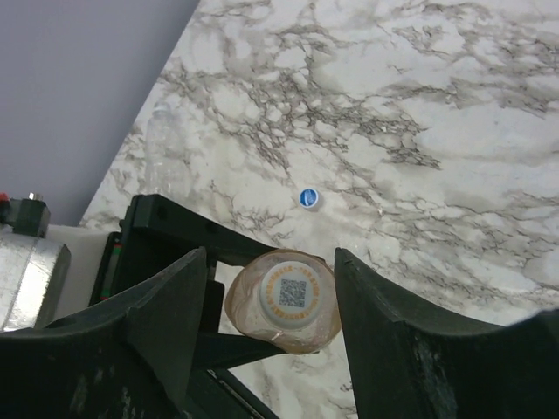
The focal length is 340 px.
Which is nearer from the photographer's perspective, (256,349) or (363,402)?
(363,402)

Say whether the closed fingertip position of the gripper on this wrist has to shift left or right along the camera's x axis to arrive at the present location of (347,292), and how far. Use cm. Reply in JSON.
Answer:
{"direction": "right", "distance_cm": 2.7}

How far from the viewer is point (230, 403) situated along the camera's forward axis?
474 millimetres

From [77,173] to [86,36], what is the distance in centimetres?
25.3

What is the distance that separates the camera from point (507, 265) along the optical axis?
372mm

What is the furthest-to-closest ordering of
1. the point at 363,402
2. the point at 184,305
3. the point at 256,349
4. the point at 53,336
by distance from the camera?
1. the point at 256,349
2. the point at 184,305
3. the point at 363,402
4. the point at 53,336

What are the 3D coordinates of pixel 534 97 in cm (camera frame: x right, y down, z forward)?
(29.4, -13.4, 39.4)

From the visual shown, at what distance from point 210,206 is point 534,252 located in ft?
1.427

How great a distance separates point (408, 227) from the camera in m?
0.423

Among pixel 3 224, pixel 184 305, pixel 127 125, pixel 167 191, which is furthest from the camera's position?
pixel 127 125

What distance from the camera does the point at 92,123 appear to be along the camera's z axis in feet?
2.149

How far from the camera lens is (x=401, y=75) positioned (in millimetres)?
467

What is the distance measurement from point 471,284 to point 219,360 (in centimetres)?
31.2

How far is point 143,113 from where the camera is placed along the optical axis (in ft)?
2.206

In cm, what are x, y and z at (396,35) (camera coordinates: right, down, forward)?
(16.3, -25.1, 48.2)

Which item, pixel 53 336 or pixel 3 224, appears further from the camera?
pixel 3 224

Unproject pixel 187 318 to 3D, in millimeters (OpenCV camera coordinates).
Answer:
(-33, 36, 117)

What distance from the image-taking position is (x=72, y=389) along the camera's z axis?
58 millimetres

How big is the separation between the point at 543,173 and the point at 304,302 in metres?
0.368

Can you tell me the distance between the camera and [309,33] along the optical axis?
54.6 cm

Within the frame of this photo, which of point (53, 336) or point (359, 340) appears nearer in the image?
point (53, 336)

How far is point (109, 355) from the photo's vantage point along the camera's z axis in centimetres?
6.7

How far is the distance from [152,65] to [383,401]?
0.764 m

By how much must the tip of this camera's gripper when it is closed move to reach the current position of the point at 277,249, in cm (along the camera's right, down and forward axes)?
(0.3, 0.3, 6.2)

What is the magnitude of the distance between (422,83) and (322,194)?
0.198m

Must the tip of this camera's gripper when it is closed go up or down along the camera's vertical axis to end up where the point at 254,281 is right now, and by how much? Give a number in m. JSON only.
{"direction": "down", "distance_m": 0.019}

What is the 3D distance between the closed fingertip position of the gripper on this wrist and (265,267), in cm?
4.4
